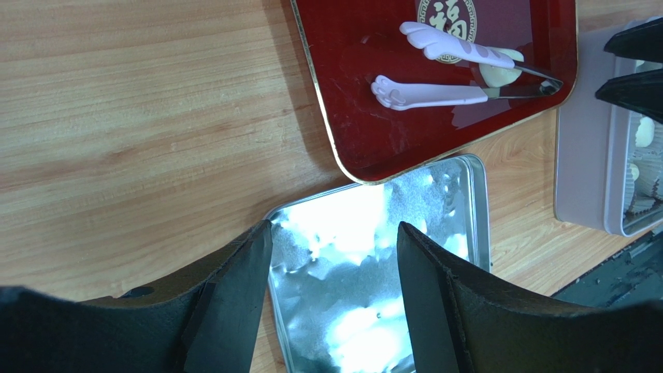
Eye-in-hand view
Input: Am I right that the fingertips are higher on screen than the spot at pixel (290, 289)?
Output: Yes.
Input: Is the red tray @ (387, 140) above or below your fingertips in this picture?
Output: The red tray @ (387, 140) appears above the fingertips in the picture.
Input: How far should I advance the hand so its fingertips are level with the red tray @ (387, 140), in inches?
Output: Looks like 3.8 in.
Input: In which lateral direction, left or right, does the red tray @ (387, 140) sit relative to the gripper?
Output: Right for the red tray @ (387, 140).
